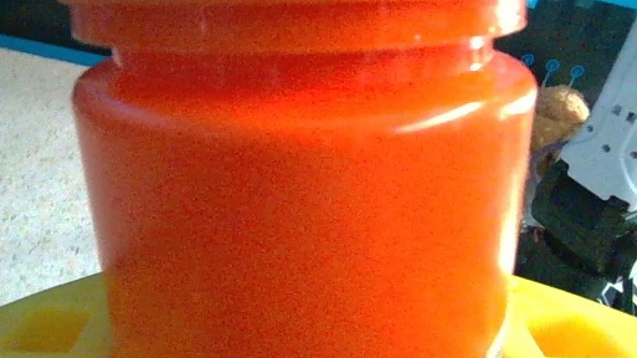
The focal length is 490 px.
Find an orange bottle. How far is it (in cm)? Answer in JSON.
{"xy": [303, 122], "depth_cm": 4.4}
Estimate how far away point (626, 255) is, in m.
0.360
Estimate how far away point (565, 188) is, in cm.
38.1
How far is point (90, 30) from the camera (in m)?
0.051
